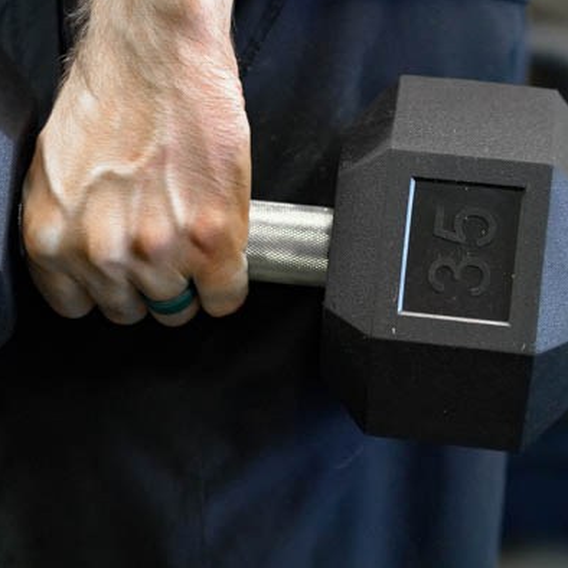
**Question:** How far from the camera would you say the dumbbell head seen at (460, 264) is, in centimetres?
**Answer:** 73.3 cm.

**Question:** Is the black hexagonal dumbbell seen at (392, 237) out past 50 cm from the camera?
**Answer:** Yes.

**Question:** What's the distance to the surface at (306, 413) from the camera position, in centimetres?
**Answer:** 78.2 cm.

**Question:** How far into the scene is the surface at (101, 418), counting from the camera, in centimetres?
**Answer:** 79.1 cm.

